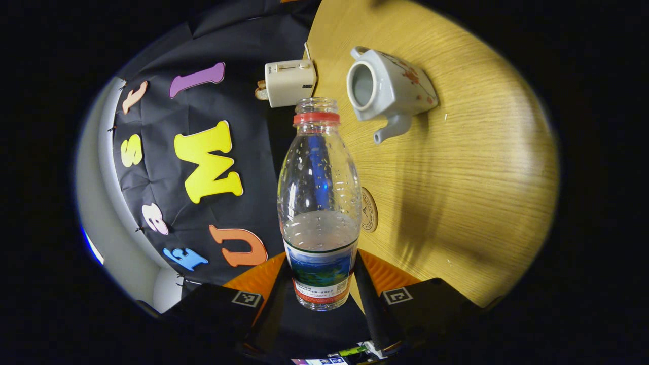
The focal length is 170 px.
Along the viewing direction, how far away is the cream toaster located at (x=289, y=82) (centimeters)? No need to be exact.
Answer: Approximately 34 centimeters.
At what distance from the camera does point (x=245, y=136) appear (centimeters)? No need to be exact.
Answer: Maybe 54 centimeters.
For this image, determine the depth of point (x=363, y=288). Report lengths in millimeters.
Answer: Looks like 82 millimeters.
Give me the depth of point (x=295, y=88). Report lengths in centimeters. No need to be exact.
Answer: Depth: 37 centimeters.
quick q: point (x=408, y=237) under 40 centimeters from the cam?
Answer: Yes
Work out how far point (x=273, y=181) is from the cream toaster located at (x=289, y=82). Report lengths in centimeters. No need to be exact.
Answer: Around 40 centimeters.
